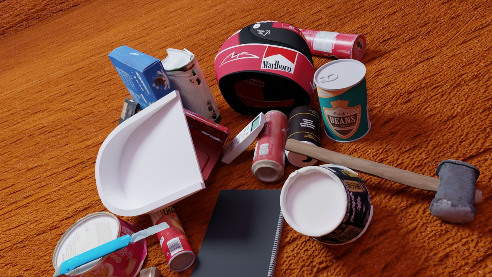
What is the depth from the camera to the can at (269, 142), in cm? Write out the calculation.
Opposite edges: (274, 110), (266, 182)
Physical size across the line of sight ≈ 15.7 cm
Size in pixels = √((274 - 266)² + (182 - 110)²) = 72 px
Focal length ≈ 350 px
Depth = focal length · physical size / size in pixels = 350 · 15.7 / 72 = 76.3 cm
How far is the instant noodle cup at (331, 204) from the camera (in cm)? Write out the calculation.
Opposite edges: (280, 206), (373, 206)
Physical size across the line of sight ≈ 14.8 cm
Size in pixels = 373 - 280 = 93 px
Depth = focal length · physical size / size in pixels = 350 · 14.8 / 93 = 55.7 cm
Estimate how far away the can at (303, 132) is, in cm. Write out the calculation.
Opposite edges: (306, 106), (301, 167)
Physical size across the line of sight ≈ 13.2 cm
Size in pixels = √((306 - 301)² + (167 - 106)²) = 61 px
Depth = focal length · physical size / size in pixels = 350 · 13.2 / 61 = 75.7 cm
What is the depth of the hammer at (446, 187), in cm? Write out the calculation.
Opposite edges: (290, 138), (473, 219)
Physical size across the line of sight ≈ 35.0 cm
Size in pixels = √((473 - 290)² + (219 - 138)²) = 200 px
Depth = focal length · physical size / size in pixels = 350 · 35.0 / 200 = 61.2 cm
